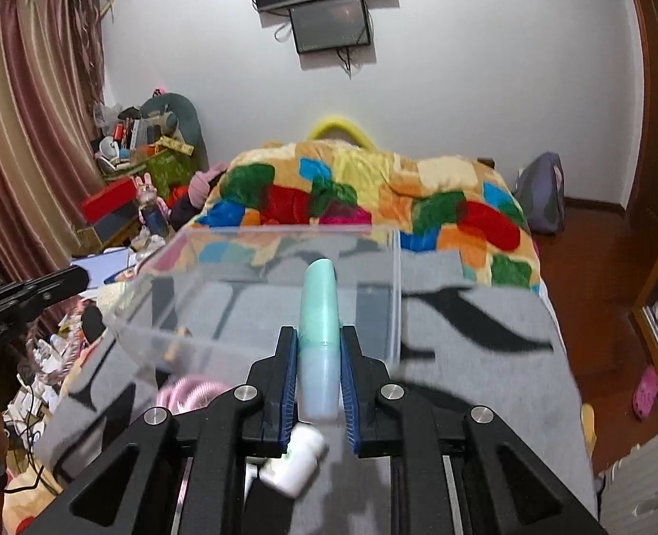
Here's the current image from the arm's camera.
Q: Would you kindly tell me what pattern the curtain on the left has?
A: The curtain has vertical stripes in reddish-brown and beige tones.
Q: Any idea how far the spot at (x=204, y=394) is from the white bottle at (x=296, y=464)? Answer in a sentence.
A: The spot at (x=204, y=394) and the white bottle at (x=296, y=464) are 9.7 cm apart.
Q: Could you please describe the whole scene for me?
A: A black two-fingered gripper holds a mint-green and pale tube upright in a bedroom, above a bed covered with grey and multicoloured fabric. A clear plastic container and a white bottle-like item are on the bed. Assorted belongings are piled up on the left beside a striped curtain, and a bag rests against the pale wall on the right.
